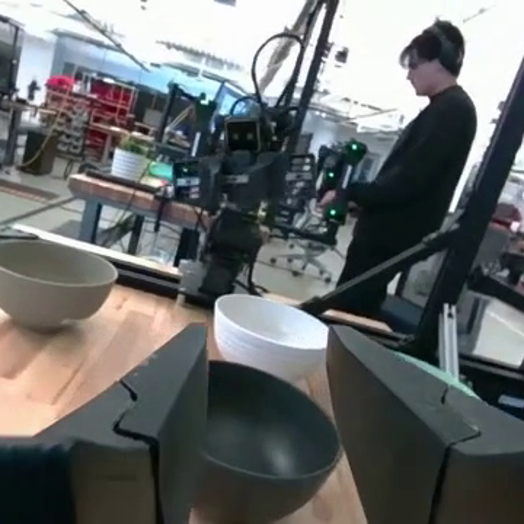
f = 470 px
Along the tool axis, the black bowl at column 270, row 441 sits beyond the tool tip by nine inches.
Viewed through the wrist-mounted camera, the black bowl is displaced vertically from the gripper's boresight by nine inches down.
